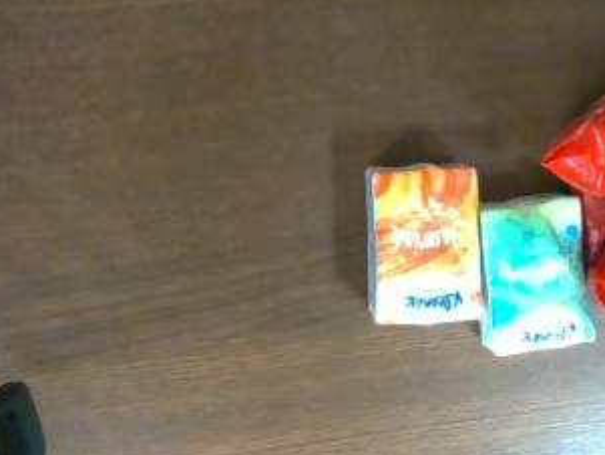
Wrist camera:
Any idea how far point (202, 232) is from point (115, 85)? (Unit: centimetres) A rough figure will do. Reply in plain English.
In the real scene, point (202, 232) and point (115, 85) are separated by 8 centimetres, point to point.

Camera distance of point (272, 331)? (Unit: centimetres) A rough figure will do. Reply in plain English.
Looking through the camera, point (272, 331) is about 34 centimetres away.

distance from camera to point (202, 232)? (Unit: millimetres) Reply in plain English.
From the viewpoint of this photo, point (202, 232) is 338 millimetres away.

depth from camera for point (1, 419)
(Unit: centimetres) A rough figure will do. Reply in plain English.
Point (1, 419) sits 9 centimetres from the camera.

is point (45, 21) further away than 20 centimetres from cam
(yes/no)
Yes.

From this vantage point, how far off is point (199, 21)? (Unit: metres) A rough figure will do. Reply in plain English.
Along the camera's viewing axis, point (199, 21) is 0.33 metres out.

